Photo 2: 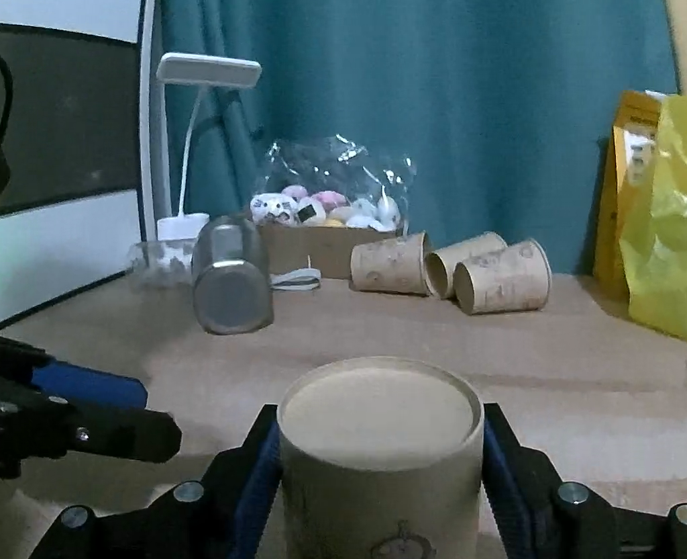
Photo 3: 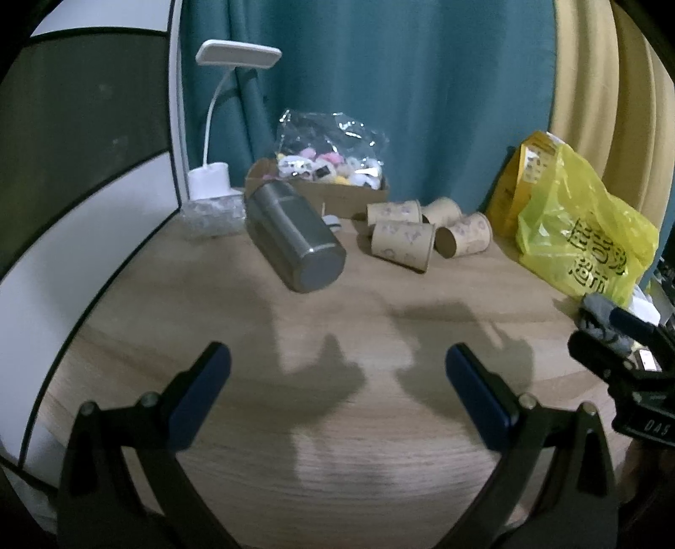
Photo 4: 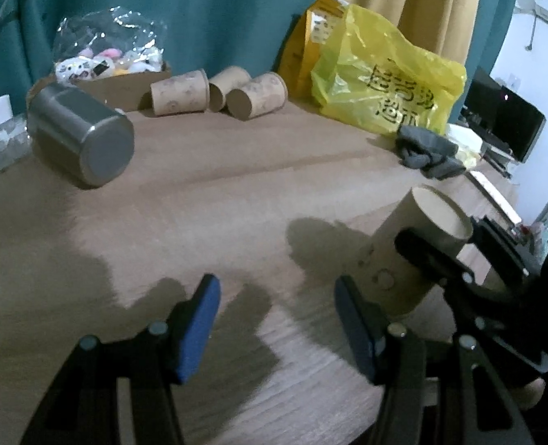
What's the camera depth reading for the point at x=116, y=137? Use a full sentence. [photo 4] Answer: From where the picture was taken, the point at x=116, y=137 is about 18.4 cm away.
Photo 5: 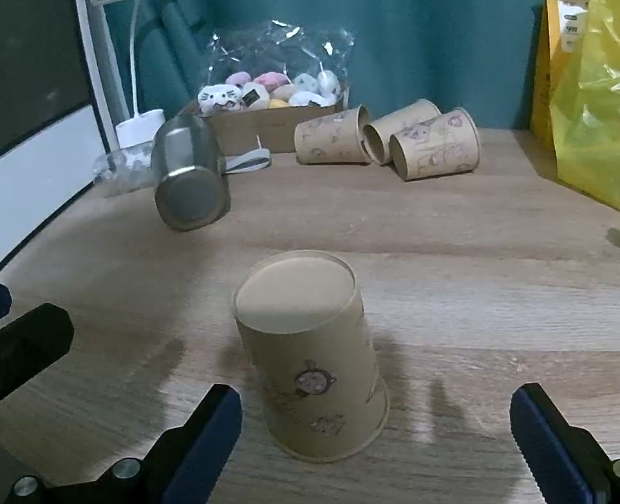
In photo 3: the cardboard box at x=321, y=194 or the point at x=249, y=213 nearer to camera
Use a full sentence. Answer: Of the cardboard box at x=321, y=194 and the point at x=249, y=213, the camera is closer to the point at x=249, y=213.
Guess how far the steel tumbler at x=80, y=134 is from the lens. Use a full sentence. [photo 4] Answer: The distance between the lens and the steel tumbler at x=80, y=134 is 15.3 cm.
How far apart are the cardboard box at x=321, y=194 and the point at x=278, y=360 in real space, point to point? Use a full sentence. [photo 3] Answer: From the cardboard box at x=321, y=194 to the point at x=278, y=360 it is 30.1 cm.
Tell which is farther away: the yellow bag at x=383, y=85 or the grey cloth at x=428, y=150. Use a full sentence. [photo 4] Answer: Between the yellow bag at x=383, y=85 and the grey cloth at x=428, y=150, the object deeper in the scene is the yellow bag.
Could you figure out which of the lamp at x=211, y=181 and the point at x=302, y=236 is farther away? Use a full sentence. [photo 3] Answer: Looking at the lamp at x=211, y=181 and the point at x=302, y=236, the one further back is the lamp at x=211, y=181.
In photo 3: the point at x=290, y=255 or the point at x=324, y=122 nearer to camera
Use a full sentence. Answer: Comparing the point at x=290, y=255 and the point at x=324, y=122, the smaller distance from the camera belongs to the point at x=290, y=255.
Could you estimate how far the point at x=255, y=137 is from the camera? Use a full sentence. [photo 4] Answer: The point at x=255, y=137 lies at roughly 32.8 cm from the camera.
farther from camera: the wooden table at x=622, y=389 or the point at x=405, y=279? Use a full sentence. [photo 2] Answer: Of the pair the wooden table at x=622, y=389 and the point at x=405, y=279, the one farther out is the point at x=405, y=279.
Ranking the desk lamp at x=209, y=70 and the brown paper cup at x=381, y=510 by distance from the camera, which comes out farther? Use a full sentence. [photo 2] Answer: Of the desk lamp at x=209, y=70 and the brown paper cup at x=381, y=510, the one with the larger depth is the desk lamp.
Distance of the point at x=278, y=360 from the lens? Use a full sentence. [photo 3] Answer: Looking through the camera, the point at x=278, y=360 is about 23.1 cm away.
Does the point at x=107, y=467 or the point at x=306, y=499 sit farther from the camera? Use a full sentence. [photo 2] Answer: Of the pair the point at x=107, y=467 and the point at x=306, y=499, the one farther out is the point at x=107, y=467.
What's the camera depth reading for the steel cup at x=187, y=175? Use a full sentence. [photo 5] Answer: The z-distance from the camera to the steel cup at x=187, y=175 is 36.3 cm.
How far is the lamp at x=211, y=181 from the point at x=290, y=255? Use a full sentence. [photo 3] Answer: In the real scene, the lamp at x=211, y=181 and the point at x=290, y=255 are separated by 30.3 cm, point to point.
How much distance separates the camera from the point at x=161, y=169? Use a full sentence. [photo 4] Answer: From where the picture was taken, the point at x=161, y=169 is about 23.7 cm away.
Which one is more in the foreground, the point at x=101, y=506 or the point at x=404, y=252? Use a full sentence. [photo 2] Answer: From the camera's viewpoint, the closer of the point at x=101, y=506 and the point at x=404, y=252 is the point at x=101, y=506.
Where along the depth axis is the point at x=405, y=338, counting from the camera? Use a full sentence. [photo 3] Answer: The point at x=405, y=338 sits 26.5 cm from the camera.
